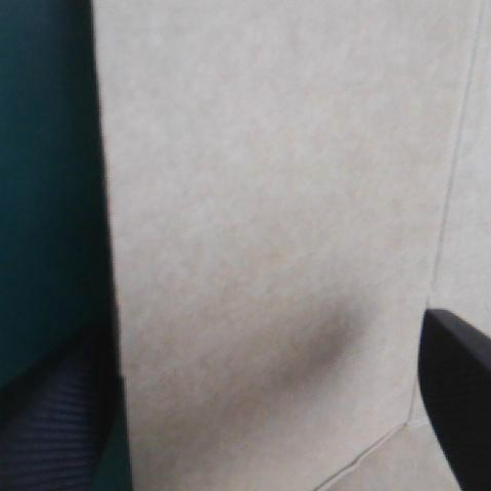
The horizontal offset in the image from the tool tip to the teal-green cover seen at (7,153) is 5.0 centimetres left.
